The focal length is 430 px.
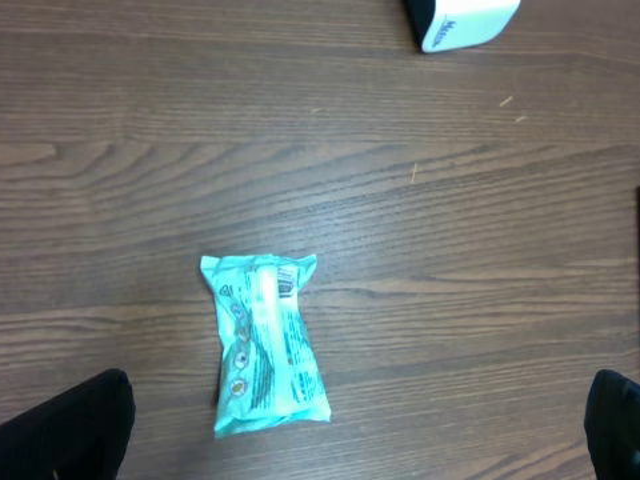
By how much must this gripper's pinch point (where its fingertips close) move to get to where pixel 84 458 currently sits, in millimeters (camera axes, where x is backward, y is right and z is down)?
(9, -51, 8)

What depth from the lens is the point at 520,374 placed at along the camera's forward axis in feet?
1.24

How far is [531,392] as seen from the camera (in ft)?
1.24

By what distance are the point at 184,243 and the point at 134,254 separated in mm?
37

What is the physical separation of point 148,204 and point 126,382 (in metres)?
0.27

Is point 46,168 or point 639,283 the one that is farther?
point 639,283

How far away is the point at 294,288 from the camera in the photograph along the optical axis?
323 millimetres

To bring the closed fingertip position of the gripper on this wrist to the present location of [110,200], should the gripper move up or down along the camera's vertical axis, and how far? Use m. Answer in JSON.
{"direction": "up", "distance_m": 0.064}

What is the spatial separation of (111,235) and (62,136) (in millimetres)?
83

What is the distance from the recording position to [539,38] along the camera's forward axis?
43.4 centimetres

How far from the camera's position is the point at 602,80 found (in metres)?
0.44

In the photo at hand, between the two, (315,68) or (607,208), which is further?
(607,208)

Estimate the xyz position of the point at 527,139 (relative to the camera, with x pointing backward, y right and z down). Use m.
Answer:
(-0.414, 0.205, -0.100)

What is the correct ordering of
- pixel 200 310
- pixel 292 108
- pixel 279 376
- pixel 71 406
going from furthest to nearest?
pixel 292 108, pixel 200 310, pixel 279 376, pixel 71 406

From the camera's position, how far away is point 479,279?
0.38 meters

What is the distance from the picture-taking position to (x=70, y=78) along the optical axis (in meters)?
0.34

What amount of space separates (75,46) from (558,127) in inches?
17.29

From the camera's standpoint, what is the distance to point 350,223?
14.49 inches

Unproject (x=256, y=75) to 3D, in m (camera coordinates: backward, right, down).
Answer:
(-0.371, -0.053, -0.139)

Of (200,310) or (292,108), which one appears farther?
(292,108)

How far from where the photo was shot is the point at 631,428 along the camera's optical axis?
7.2 cm

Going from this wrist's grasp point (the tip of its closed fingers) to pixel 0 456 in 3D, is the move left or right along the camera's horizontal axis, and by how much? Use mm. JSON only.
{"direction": "left", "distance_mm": 52}

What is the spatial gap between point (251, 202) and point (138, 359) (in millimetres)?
144

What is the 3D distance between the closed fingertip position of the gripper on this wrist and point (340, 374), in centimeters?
26.5

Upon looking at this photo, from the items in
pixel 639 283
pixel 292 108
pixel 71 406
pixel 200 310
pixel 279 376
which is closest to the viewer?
pixel 71 406

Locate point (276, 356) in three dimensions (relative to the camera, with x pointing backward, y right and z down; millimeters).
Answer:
(-311, -30, 83)

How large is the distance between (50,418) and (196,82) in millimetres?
331
